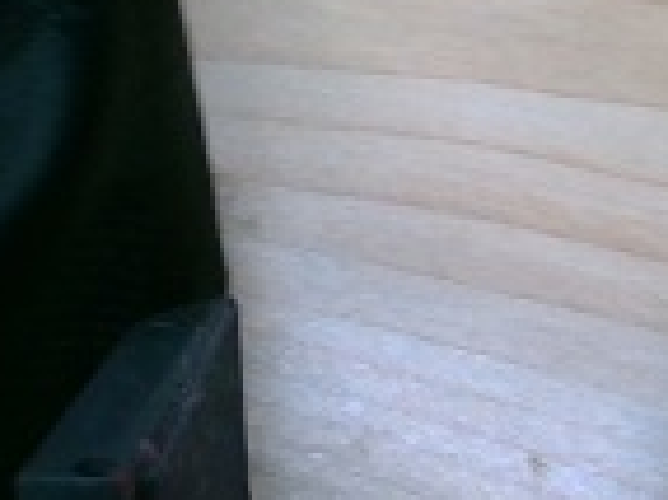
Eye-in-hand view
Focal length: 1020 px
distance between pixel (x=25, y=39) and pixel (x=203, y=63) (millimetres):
61
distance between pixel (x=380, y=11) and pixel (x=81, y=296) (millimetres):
78
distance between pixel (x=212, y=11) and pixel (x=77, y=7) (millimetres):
67
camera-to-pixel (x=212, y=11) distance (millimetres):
148
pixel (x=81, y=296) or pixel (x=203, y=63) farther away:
pixel (x=203, y=63)
